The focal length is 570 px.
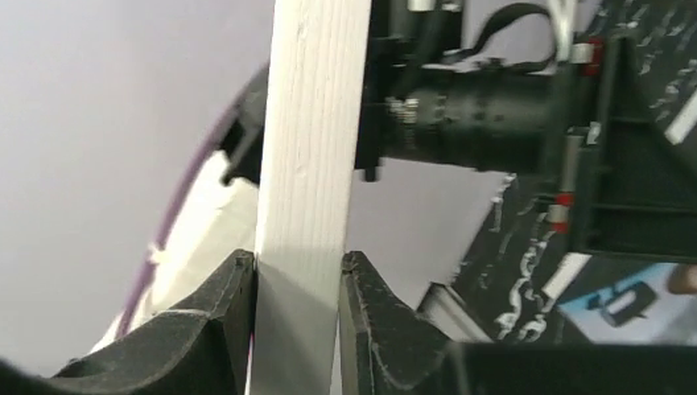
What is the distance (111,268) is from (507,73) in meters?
0.506

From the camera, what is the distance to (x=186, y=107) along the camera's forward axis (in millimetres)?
599

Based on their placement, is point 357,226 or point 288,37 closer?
point 288,37

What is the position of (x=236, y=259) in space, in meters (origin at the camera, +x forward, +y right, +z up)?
(0.133, -0.026, -0.014)

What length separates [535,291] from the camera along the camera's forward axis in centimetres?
64.6

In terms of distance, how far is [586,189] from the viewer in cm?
25.8

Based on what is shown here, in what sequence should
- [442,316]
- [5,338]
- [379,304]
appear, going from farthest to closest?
[442,316], [5,338], [379,304]

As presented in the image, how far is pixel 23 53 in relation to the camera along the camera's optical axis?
532 millimetres

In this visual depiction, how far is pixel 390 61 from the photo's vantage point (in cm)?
31.5

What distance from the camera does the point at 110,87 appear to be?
56.8 centimetres

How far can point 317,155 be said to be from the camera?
0.448 ft

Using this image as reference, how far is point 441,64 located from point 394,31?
0.034 m

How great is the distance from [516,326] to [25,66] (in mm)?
582

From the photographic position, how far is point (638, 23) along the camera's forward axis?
63.8cm

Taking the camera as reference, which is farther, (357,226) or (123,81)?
(357,226)

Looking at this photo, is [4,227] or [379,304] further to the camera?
[4,227]

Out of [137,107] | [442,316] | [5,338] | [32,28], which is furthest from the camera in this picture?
[442,316]

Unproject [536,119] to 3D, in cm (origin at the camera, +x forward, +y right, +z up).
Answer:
(29.9, 9.7, 4.0)

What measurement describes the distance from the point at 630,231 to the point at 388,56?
149 millimetres

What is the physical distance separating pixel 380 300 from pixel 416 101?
228 millimetres

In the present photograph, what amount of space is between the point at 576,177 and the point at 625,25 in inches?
18.99

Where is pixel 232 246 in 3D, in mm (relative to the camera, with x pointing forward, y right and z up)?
(303, -62, -26)

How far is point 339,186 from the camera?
0.138 meters
